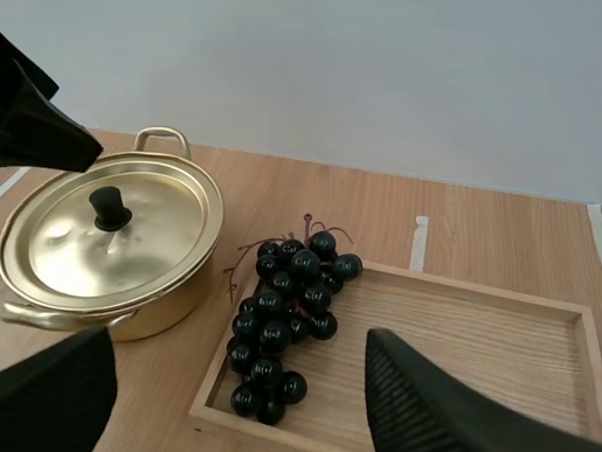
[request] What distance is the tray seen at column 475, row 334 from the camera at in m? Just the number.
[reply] 0.346
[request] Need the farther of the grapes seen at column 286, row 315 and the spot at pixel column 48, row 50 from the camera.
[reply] spot at pixel column 48, row 50
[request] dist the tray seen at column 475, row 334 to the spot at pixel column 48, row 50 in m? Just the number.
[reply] 0.524
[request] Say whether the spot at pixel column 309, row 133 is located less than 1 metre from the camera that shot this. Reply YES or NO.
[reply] YES
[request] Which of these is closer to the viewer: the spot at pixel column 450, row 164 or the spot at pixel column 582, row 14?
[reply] spot at pixel column 582, row 14
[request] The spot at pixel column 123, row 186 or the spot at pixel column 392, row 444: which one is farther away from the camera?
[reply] spot at pixel column 123, row 186
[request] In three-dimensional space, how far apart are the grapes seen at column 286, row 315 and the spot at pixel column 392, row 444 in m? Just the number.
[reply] 0.220
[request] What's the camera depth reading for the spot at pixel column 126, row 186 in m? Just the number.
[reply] 0.377
